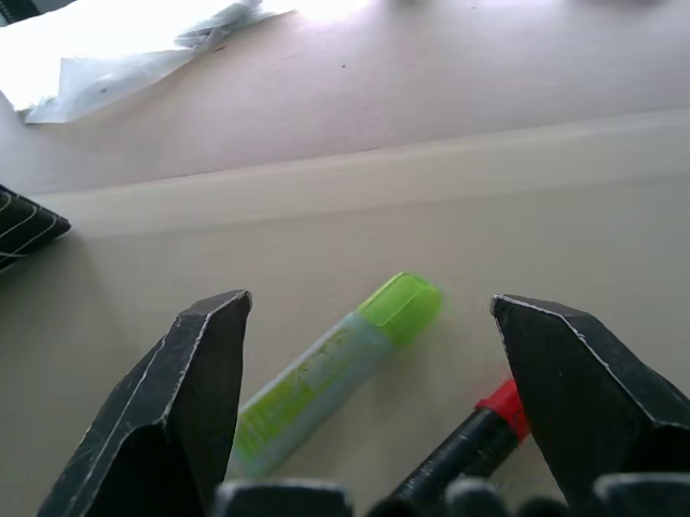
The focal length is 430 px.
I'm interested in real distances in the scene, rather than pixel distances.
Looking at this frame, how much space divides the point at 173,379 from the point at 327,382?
101 millimetres

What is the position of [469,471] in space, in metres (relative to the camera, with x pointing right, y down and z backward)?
(0.040, 0.065, -0.129)

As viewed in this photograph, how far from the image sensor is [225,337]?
0.082m

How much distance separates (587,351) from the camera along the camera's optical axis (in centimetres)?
6.8

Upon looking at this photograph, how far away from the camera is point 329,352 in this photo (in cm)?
16.0

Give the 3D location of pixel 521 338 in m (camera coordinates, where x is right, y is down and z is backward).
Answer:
(0.039, 0.017, -0.090)

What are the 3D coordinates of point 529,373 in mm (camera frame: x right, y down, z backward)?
(38, 23, -85)

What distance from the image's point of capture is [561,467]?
7.4 centimetres

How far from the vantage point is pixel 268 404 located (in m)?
0.151

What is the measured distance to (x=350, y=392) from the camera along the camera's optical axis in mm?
158

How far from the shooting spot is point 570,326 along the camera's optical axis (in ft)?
0.239

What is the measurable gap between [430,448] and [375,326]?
1.83 inches

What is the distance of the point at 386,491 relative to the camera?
0.137m

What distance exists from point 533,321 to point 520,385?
1.5 cm

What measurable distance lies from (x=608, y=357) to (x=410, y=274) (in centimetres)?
10.9

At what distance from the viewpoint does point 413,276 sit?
17.4 centimetres

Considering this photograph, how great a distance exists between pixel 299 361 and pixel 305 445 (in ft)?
0.096

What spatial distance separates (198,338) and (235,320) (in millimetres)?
19
